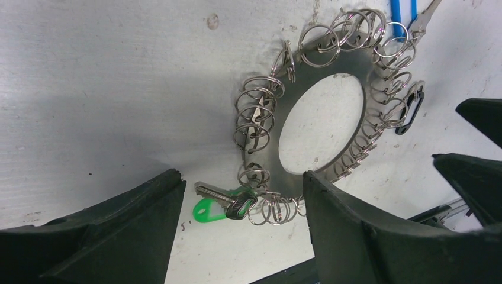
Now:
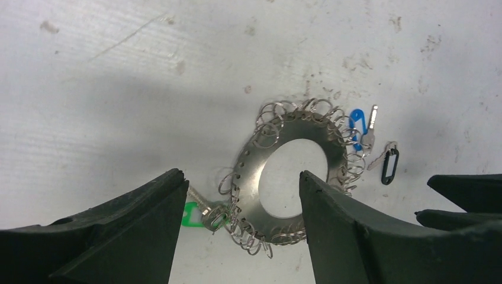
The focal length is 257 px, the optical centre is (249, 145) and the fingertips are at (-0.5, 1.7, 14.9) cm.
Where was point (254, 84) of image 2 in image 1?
[221, 9]
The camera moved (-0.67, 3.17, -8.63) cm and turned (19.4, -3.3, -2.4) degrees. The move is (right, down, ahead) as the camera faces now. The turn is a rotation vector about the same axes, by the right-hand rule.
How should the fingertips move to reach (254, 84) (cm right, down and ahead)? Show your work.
In image 1: (221, 9)
Lens distortion: small
Corrected for the turn = (221, 9) rotated by (-19.4, 3.3, 2.4) degrees = (242, 106)
Disparity in y = 106 - 84 = 22 px
Pixels from centre = 106 - 145 = -39 px
Depth = (focal length * move down - pixels from centre * move ahead) / disparity = (257 * 3.17 - (-39) * (-8.63)) / 22 = (814.69 - 336.57) / 22 = 478.12 / 22 = 21.7 cm
Right of the camera = (x - centre x) * depth / focal length = (254 - 249) * 21.7 / 257 = 0.4 cm
Down from the camera = (y - centre y) * depth / focal length = (84 - 145) * 21.7 / 257 = -5.2 cm
Offset = (right, down, depth) - fingertips = (0.4, -5.2, 21.7) - (-0.5, 1.7, 14.9) = (0.9, -6.9, 6.8) cm
Would the fingertips close on that exact spot? no
